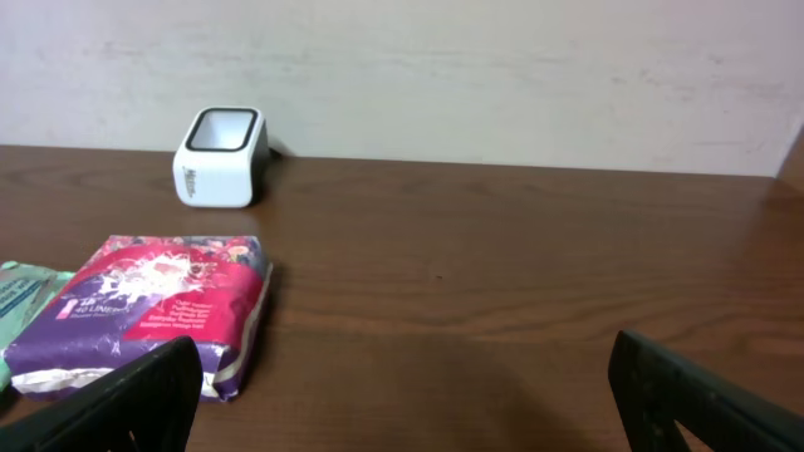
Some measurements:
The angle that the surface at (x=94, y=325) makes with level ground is 8°.
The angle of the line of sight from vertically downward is 58°.
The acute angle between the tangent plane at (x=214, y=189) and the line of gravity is 4°.
